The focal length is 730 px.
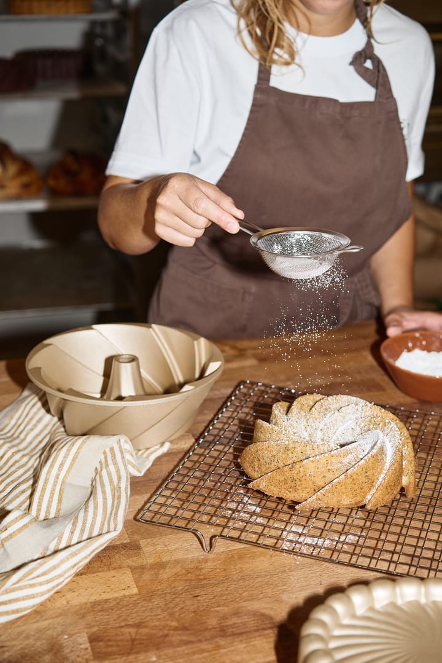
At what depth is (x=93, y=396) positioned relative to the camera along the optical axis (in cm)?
107

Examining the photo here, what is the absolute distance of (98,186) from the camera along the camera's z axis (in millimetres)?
2930

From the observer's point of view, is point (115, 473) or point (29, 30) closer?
point (115, 473)

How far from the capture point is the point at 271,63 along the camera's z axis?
140 cm

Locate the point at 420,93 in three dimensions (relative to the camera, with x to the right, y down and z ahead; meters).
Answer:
(0.44, -0.52, 1.60)

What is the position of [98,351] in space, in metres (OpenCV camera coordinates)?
(-0.20, 0.03, 1.21)

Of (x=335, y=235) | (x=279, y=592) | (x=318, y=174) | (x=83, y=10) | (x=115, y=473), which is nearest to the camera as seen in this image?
(x=279, y=592)

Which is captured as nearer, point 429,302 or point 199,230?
point 199,230

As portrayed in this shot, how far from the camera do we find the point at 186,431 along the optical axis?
1.12 metres

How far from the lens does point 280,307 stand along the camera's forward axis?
5.12ft

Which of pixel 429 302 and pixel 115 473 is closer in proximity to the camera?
pixel 115 473

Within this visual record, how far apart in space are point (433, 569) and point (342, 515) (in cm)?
14

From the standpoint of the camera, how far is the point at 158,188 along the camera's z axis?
116 centimetres

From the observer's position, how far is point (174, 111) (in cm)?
138

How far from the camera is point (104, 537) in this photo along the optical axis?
85 cm

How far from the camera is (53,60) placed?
2.89 m

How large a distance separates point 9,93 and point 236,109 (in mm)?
1610

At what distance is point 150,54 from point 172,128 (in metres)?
0.15

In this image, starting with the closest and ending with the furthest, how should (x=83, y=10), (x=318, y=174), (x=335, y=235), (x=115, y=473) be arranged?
1. (x=115, y=473)
2. (x=335, y=235)
3. (x=318, y=174)
4. (x=83, y=10)

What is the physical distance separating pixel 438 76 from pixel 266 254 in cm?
206

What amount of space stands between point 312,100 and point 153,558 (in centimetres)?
96

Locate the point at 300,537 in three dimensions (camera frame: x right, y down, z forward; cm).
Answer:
(10, 25, 88)

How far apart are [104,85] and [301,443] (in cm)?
229
